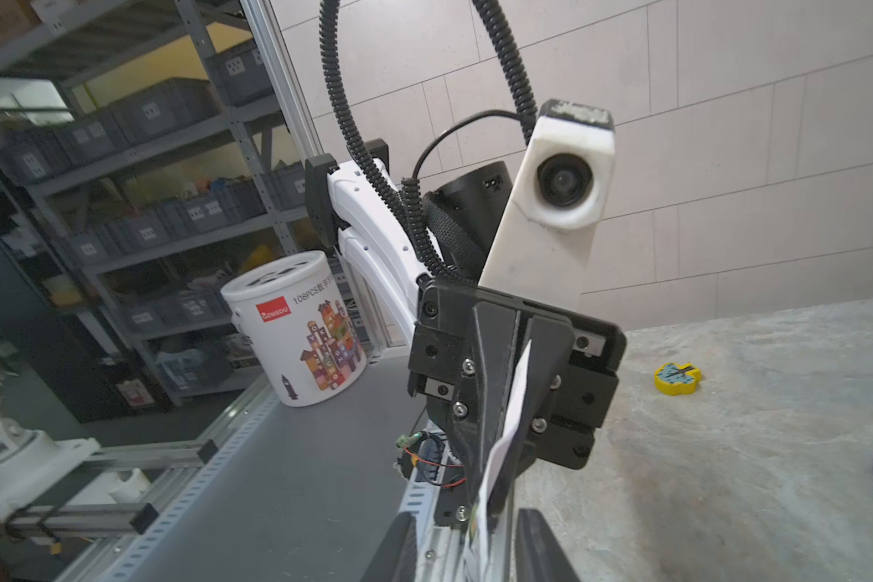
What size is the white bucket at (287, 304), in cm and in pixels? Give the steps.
True span: about 26.4 cm
Edge pixels: (268, 263), (323, 399)
Span in the image = sqrt((323 - 268)^2 + (399 - 263)^2) = 147 px
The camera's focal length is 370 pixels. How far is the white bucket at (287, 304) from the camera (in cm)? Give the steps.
Depth = focal length * true span / span in the image = 370 * 26.4 / 147 = 66.4 cm
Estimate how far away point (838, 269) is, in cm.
59.1
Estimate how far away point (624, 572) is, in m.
0.329
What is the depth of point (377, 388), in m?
0.684
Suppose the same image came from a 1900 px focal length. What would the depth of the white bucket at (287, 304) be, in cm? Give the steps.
Depth = focal length * true span / span in the image = 1900 * 26.4 / 147 = 341.2 cm
